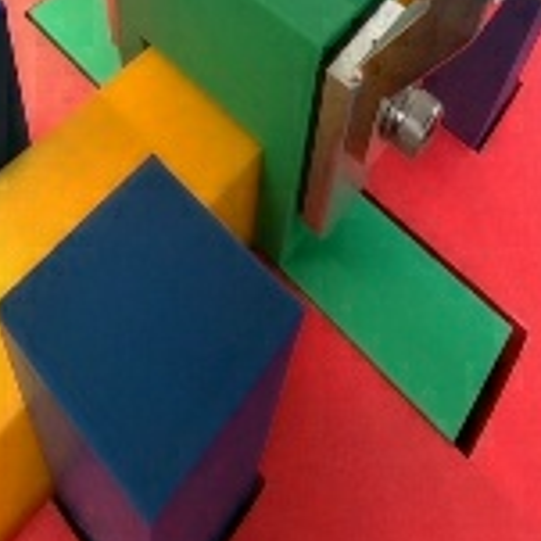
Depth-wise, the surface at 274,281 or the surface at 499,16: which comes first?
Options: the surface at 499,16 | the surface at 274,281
the surface at 274,281

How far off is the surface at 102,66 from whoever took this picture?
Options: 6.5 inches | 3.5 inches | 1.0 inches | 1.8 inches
6.5 inches

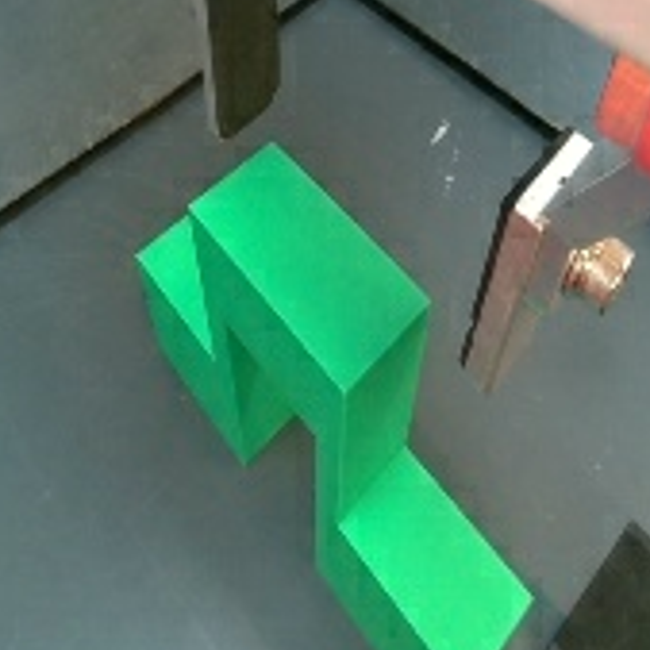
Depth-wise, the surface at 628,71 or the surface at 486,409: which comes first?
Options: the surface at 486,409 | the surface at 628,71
the surface at 628,71

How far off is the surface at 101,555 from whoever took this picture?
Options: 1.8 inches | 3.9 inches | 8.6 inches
8.6 inches

